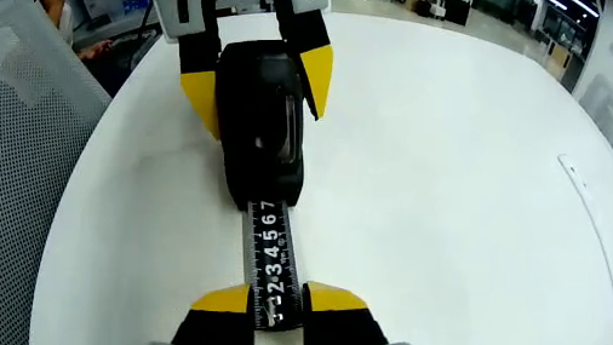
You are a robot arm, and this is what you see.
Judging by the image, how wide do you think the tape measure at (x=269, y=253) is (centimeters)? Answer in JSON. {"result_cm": 2.4}
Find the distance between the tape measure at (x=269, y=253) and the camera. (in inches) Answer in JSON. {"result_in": 5.0}
